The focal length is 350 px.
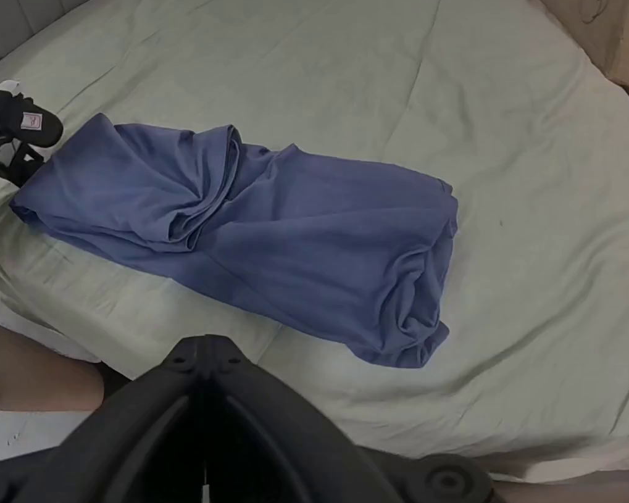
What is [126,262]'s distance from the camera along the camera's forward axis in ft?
0.885

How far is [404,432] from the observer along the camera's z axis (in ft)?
0.752

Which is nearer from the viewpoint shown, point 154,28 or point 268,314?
point 268,314

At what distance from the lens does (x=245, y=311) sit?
0.859ft

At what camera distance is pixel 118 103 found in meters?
0.408

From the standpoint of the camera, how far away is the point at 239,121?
380mm

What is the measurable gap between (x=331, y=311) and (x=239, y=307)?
0.068 meters

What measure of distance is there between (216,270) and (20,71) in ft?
2.440

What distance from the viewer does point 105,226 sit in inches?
10.39

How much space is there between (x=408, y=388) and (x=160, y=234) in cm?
22.1

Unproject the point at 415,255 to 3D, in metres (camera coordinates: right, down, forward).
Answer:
(0.074, 0.005, 0.255)

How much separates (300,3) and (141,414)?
74.2cm

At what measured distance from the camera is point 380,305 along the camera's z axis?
24.1 cm

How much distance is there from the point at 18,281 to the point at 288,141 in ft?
1.068

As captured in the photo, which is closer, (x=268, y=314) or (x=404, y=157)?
(x=268, y=314)

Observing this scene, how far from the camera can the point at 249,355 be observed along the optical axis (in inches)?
9.65

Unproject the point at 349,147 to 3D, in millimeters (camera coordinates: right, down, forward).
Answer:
(40, -106, 359)

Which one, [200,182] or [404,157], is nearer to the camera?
[200,182]

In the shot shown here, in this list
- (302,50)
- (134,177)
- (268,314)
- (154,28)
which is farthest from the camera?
(154,28)

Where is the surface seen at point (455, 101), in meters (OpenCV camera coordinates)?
(0.193, -0.179, 0.411)

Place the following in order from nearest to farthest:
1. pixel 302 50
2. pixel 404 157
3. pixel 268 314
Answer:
1. pixel 268 314
2. pixel 404 157
3. pixel 302 50

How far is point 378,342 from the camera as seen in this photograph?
0.772 ft

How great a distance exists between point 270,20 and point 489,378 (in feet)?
2.058
